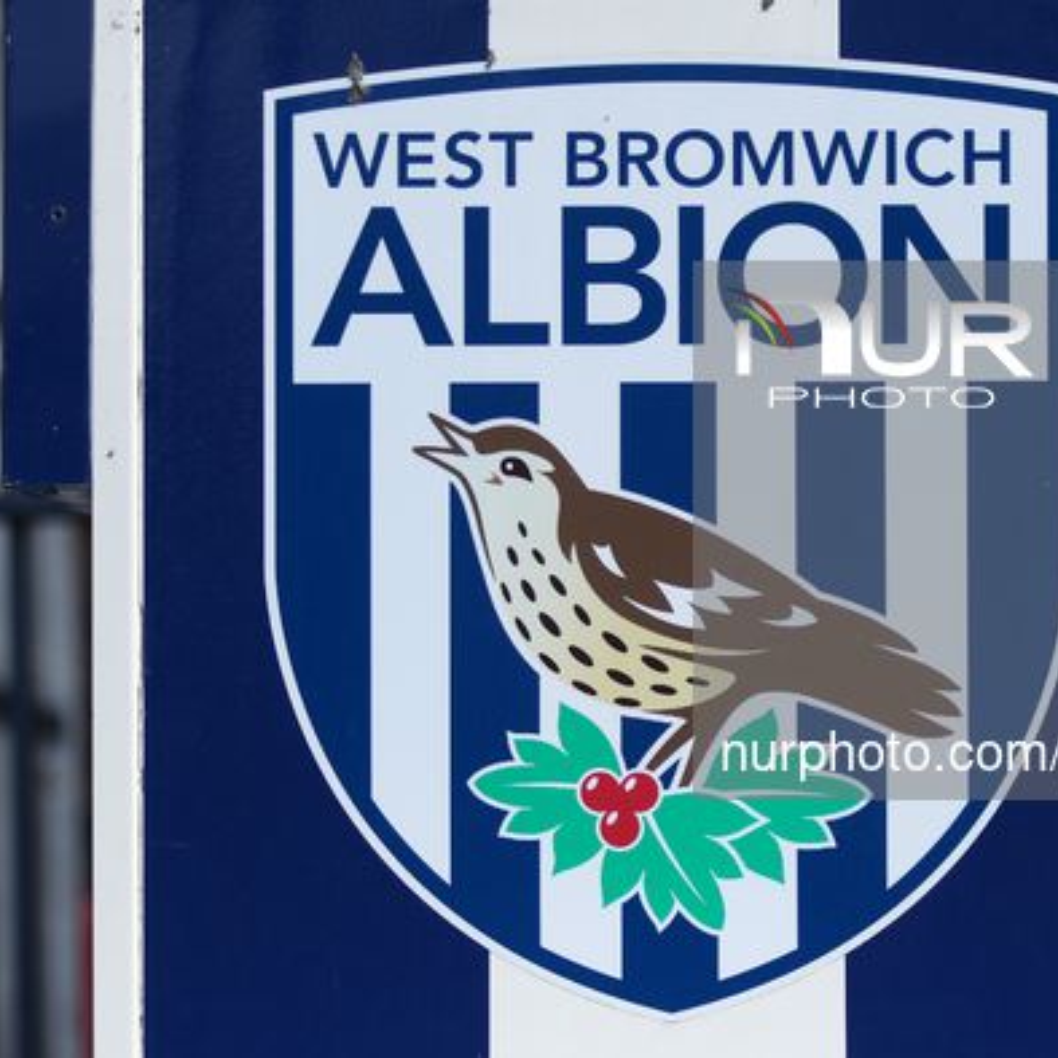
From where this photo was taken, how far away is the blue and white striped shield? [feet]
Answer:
5.1 ft
